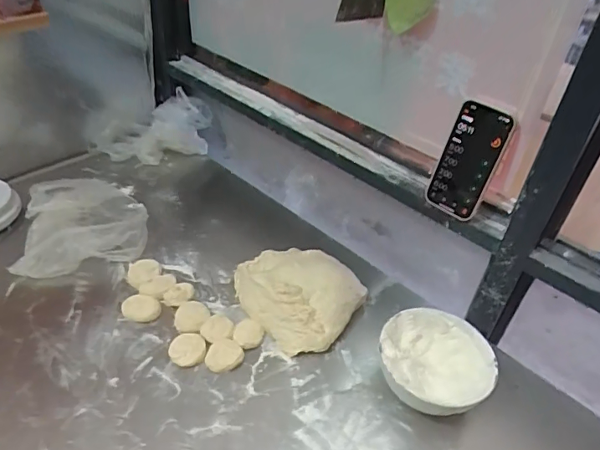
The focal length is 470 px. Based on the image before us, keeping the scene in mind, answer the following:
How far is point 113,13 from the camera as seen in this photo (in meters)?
1.101

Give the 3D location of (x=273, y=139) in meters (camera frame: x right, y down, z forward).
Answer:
(-0.049, -0.157, 0.859)

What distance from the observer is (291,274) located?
2.233ft

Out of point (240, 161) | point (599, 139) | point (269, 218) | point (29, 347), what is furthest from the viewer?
point (240, 161)

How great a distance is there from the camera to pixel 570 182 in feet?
1.771

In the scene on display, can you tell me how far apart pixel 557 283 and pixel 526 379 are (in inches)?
5.73

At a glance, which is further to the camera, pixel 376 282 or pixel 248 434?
pixel 376 282

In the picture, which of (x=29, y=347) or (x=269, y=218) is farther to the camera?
(x=269, y=218)

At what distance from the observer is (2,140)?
1.086 metres

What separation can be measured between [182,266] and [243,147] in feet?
1.029

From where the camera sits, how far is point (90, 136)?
1.027 m

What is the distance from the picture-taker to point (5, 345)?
62.8 cm

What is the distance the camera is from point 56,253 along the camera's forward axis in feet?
2.367

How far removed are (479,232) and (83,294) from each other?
0.584 metres

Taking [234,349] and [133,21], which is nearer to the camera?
[234,349]

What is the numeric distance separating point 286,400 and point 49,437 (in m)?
0.275

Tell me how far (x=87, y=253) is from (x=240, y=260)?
237 millimetres

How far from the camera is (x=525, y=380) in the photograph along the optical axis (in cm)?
62.6

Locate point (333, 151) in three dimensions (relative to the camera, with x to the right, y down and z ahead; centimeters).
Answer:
(5.3, -11.5, 74.0)

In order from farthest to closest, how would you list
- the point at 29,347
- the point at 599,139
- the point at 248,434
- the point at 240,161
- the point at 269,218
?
the point at 240,161, the point at 269,218, the point at 29,347, the point at 248,434, the point at 599,139

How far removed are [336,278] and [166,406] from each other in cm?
27.8

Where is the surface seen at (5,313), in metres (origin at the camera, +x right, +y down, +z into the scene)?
(-0.428, 0.128, 0.683)

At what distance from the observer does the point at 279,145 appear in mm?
859
